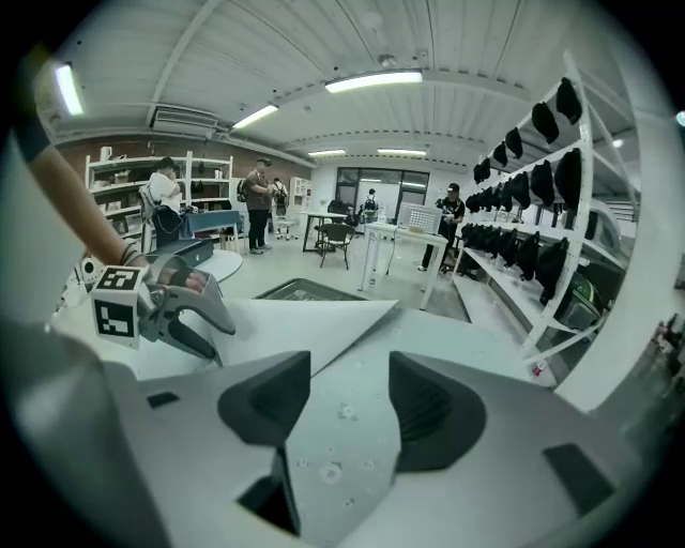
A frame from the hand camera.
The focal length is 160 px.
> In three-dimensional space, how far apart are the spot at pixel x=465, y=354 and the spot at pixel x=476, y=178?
approx. 2.47m
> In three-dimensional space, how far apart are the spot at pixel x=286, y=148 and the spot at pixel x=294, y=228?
approx. 2.76m
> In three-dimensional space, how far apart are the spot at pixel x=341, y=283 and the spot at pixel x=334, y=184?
approx. 4.90m
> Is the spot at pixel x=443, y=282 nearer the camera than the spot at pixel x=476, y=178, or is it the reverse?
the spot at pixel x=476, y=178
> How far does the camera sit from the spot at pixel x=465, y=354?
approx. 0.27m
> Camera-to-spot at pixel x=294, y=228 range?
approx. 4.47m
